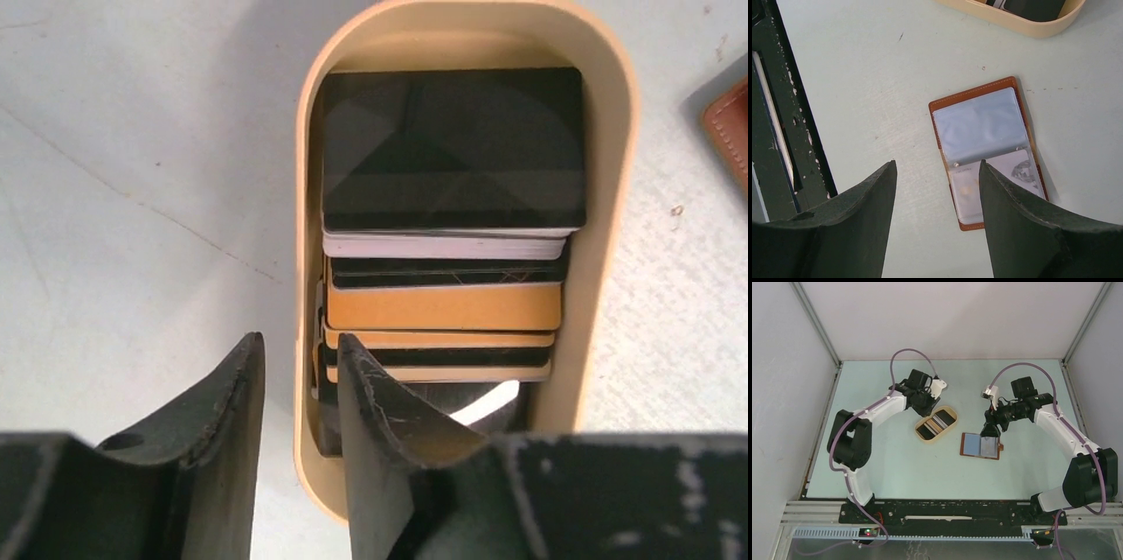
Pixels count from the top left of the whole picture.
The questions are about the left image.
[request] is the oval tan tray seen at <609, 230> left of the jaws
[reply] No.
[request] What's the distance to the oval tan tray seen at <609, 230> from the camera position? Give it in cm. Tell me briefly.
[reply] The oval tan tray seen at <609, 230> sits about 15.7 centimeters away.
